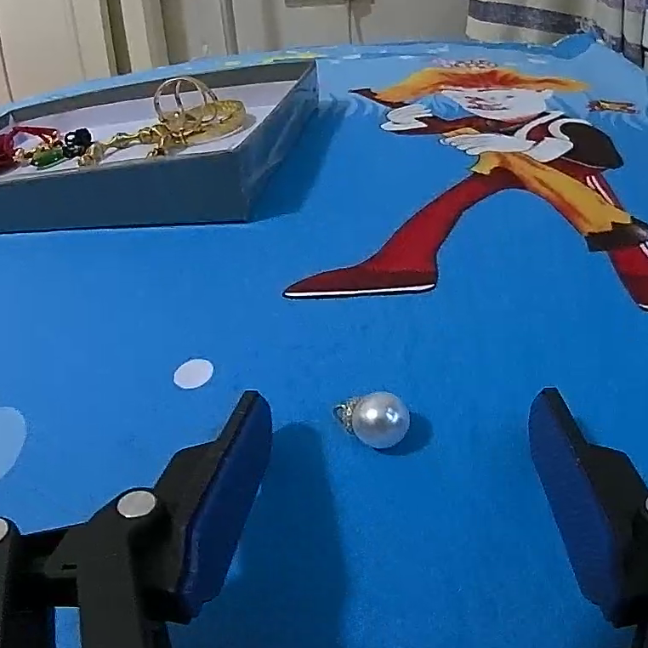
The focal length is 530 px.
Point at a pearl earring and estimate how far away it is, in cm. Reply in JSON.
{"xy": [381, 420], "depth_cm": 11.9}
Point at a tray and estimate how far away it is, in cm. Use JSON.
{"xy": [80, 208], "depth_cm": 21.5}
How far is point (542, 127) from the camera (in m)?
0.30
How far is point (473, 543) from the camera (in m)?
0.10
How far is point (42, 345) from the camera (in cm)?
15.6
